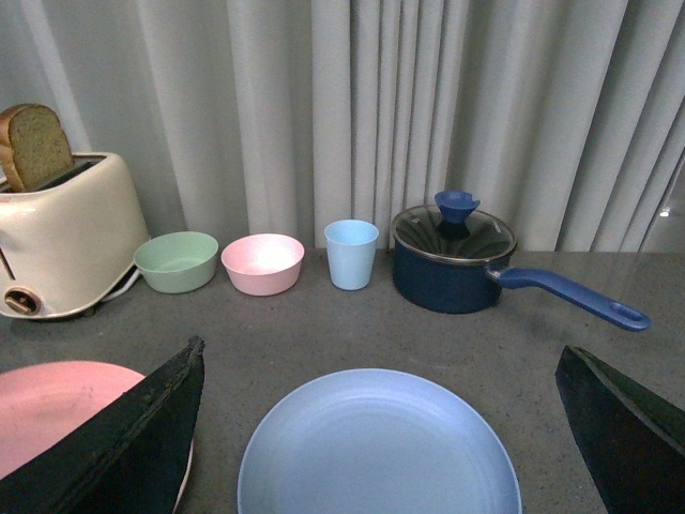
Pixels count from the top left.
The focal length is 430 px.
Where does the long handle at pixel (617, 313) sit laterally compared with the fingertips, in cm?
right 26.2 centimeters

Where does the light blue plate at pixel (379, 441) sit laterally compared with the fingertips, in cm?
right 2.5 centimeters

Depth reading at the light blue plate at pixel (379, 441), in cm?
39.1 centimeters

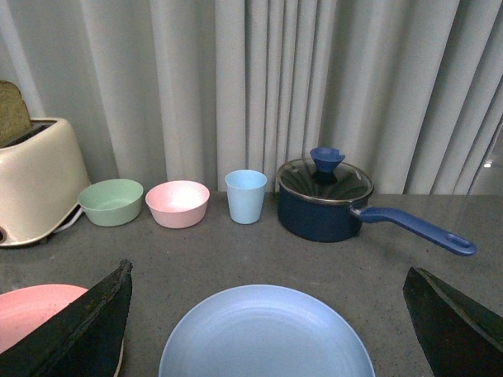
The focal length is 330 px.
Where does the long handle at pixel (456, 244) sit laterally compared with the fingertips, in cm?
right 26.8 centimeters

Depth reading at the long handle, in cm?
41.5 centimeters

